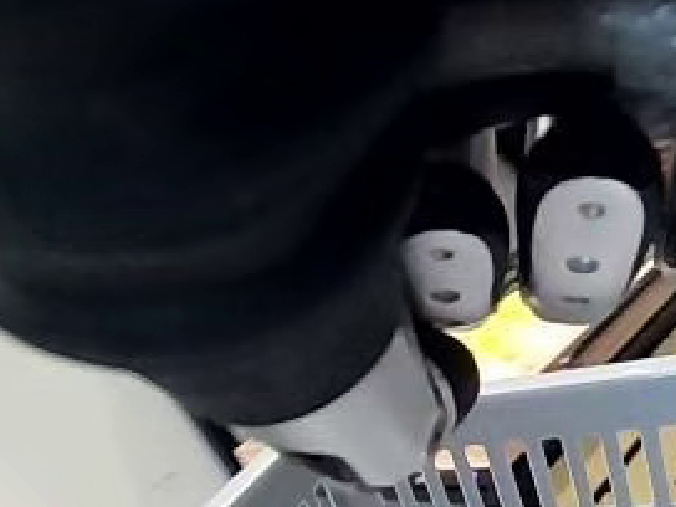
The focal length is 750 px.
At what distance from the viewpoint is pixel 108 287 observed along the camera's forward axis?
7.0 cm

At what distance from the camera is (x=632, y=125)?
0.079 meters

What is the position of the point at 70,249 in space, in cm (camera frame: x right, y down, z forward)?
(-2.1, 0.0, 6.6)

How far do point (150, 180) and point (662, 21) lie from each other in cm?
4.7

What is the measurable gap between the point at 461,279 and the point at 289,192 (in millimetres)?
34

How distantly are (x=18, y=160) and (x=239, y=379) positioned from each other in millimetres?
28

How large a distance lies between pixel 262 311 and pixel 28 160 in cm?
2.2

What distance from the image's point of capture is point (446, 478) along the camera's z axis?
0.303 m

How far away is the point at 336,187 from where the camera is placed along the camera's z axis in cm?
6.7

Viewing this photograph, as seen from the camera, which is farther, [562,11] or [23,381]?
[23,381]

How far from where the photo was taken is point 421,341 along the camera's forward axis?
10.0cm

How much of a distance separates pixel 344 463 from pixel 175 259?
4.4cm

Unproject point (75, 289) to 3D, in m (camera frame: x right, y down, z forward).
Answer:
(-0.023, 0.003, 0.070)

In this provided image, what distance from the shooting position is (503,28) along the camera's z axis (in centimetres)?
7.2

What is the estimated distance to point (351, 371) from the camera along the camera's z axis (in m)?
0.081

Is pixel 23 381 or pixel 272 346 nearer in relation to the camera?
pixel 272 346

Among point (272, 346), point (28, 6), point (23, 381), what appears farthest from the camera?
point (23, 381)

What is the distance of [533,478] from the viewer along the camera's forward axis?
0.290 meters

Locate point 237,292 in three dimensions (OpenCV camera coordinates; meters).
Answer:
(-0.009, 0.004, 0.070)

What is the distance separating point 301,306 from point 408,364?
0.024 m

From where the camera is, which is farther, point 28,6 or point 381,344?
point 381,344

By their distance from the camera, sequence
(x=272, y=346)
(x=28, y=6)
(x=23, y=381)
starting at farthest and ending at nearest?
(x=23, y=381) → (x=272, y=346) → (x=28, y=6)

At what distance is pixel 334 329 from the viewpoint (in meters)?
0.075
